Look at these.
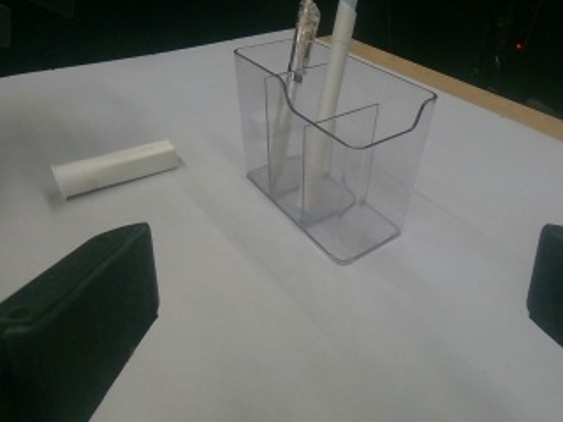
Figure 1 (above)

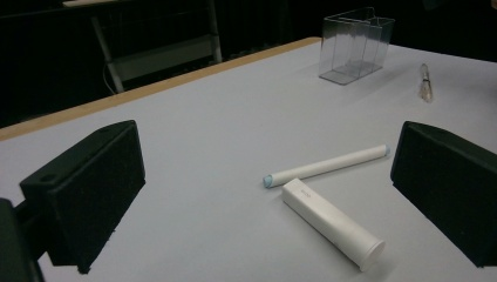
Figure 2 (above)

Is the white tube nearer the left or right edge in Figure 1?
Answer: left
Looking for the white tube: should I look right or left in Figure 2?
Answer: right
